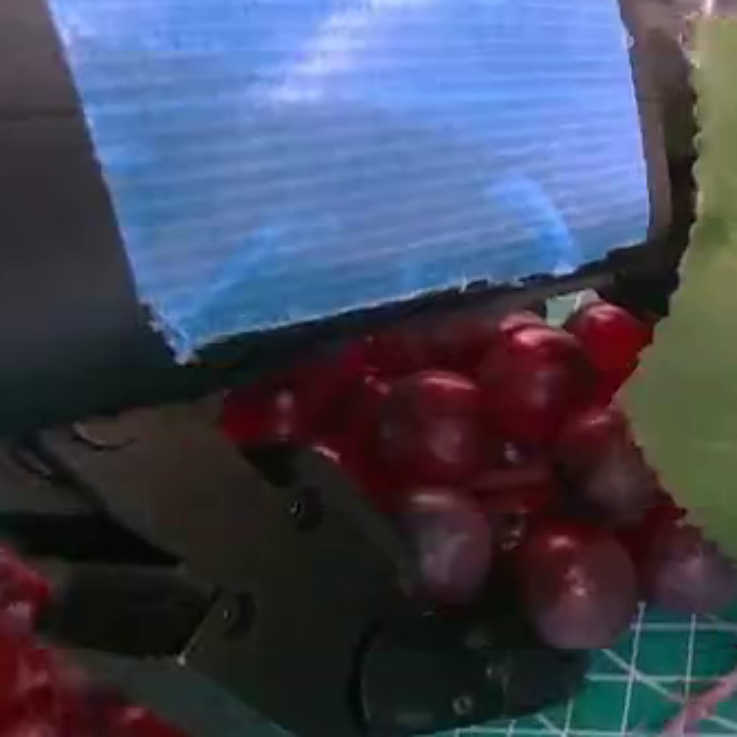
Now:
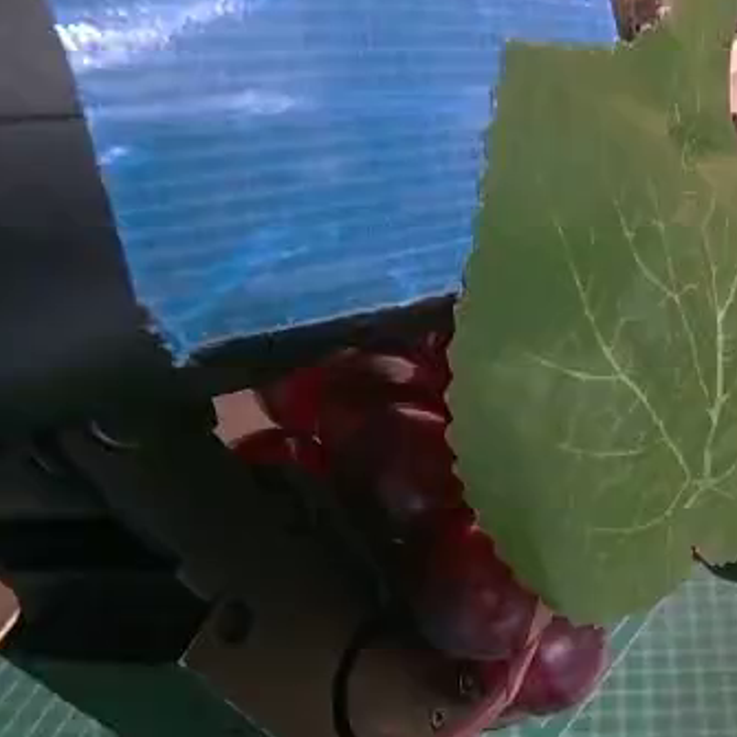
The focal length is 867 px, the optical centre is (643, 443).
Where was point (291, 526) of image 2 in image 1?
on the gripper
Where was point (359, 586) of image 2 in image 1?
on the gripper
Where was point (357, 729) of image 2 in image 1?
on the gripper
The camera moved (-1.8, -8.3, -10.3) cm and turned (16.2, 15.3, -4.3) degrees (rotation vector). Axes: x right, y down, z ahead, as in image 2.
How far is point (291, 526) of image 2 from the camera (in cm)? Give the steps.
In image 1: it moves with the camera, so can't triangulate
Estimated depth ≈ 8.4 cm
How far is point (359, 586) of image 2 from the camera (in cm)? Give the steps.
In image 1: it moves with the camera, so can't triangulate
Estimated depth ≈ 9.1 cm
